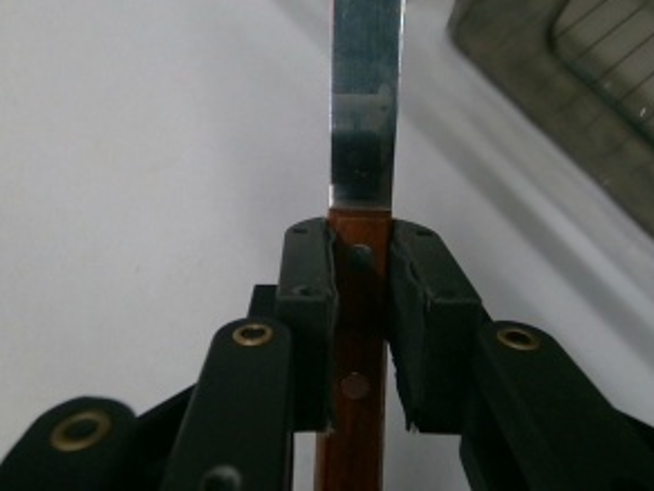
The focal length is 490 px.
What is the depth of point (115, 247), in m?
0.161
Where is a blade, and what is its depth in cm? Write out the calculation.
Position in the image: (372, 25)
Edges: (331, 80), (396, 82)
Apparent size = √((396 − 331)² + (82 − 80)²) = 65 px
Actual size ≈ 1.1 cm
Depth = focal length × actual size ÷ apparent size = 490 × 1.1 ÷ 65 = 8.3 cm
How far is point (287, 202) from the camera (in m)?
0.161
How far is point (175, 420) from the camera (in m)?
0.065
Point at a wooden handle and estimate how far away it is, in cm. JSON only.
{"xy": [346, 447], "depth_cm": 9.1}
